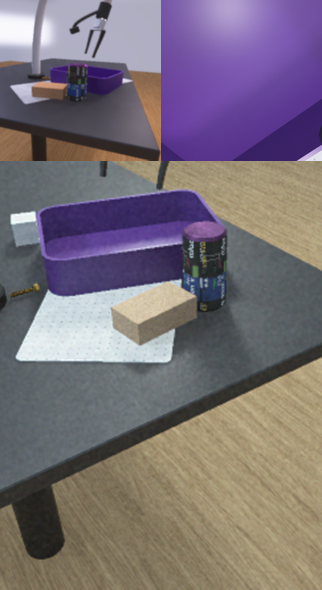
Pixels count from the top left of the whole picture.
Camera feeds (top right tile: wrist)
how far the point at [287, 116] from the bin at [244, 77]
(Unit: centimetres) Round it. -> ~8 cm.
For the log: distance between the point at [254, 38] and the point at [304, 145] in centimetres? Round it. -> ~13 cm.
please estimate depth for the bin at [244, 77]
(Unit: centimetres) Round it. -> ~24 cm.
